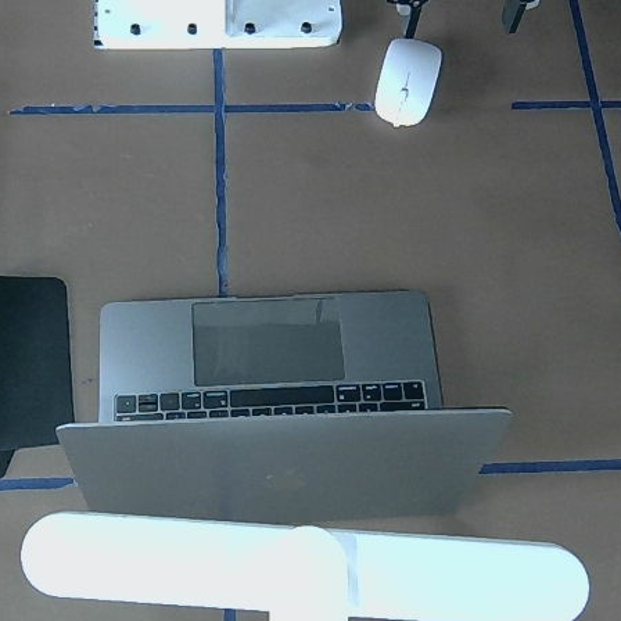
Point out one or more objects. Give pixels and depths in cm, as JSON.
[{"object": "white computer mouse", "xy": [410, 70], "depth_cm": 100.1}]
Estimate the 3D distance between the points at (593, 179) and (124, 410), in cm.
52.9
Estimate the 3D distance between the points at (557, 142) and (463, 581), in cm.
66.7
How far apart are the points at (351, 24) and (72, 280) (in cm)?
42.3
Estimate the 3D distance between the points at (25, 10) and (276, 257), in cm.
41.0
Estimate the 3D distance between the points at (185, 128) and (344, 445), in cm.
45.8
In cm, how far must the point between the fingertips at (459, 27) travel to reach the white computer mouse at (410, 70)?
17.7
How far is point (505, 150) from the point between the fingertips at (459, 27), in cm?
19.4
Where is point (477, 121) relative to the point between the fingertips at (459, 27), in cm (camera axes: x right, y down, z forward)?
5.1, 3.5, 18.4
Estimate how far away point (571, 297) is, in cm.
92.4
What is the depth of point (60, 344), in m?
0.879
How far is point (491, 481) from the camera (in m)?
0.837
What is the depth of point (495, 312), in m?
0.916
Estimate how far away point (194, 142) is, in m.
0.976
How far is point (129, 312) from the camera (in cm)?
89.2
